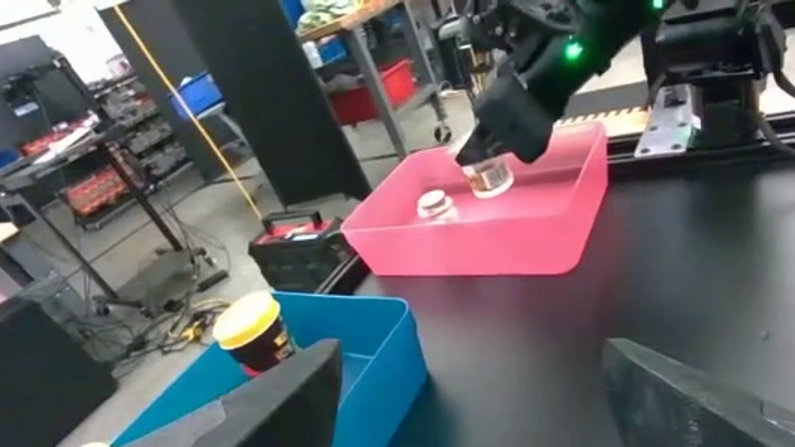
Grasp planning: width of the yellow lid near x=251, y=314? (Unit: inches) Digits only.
1.9
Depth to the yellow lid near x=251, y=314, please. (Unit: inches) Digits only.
13.6
